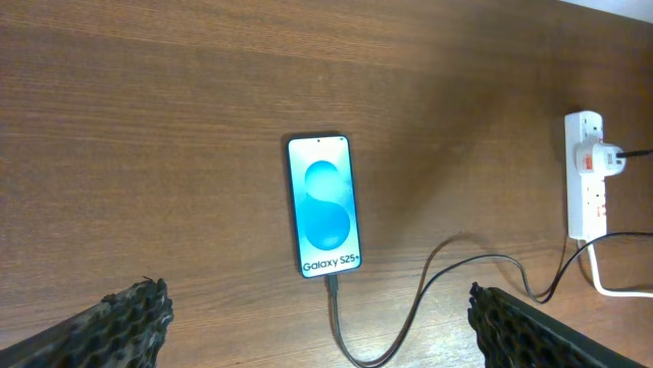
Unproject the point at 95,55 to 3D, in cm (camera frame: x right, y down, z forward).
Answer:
(-22.2, -12.3, 31.5)

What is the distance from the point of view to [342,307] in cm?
39.5

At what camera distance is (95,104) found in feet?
1.03

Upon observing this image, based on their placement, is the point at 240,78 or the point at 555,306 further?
the point at 555,306

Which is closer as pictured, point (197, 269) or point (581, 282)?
point (197, 269)

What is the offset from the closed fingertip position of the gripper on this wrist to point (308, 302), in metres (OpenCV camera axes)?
(-0.020, 0.101, 0.285)

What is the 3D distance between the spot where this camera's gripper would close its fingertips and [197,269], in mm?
283

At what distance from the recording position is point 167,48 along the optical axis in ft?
1.11

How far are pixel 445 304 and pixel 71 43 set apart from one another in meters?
0.52

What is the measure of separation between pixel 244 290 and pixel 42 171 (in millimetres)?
219

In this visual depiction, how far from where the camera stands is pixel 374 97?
1.383ft

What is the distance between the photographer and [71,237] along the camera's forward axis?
0.30 meters

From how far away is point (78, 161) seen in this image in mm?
307

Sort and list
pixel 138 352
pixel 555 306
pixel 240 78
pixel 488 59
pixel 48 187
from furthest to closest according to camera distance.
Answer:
1. pixel 555 306
2. pixel 488 59
3. pixel 240 78
4. pixel 48 187
5. pixel 138 352

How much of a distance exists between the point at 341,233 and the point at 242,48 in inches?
9.26

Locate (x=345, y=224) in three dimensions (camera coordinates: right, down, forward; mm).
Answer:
(21, 47, 390)

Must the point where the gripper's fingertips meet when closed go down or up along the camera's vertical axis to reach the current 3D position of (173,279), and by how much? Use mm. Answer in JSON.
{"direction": "down", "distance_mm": 62}

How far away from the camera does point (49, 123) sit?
0.30m

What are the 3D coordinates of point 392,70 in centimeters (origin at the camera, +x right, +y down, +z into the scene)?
(8.5, -14.9, 43.2)

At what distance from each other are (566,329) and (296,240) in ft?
1.05

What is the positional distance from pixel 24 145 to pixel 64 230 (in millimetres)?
83

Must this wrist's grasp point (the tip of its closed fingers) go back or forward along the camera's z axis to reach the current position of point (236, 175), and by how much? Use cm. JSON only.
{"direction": "forward", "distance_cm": 26.2}

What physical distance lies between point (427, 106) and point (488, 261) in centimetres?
23.9

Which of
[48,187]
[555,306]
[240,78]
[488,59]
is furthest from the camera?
[555,306]

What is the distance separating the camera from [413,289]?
0.43m

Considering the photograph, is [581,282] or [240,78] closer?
[240,78]

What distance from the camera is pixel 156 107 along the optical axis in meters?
0.33
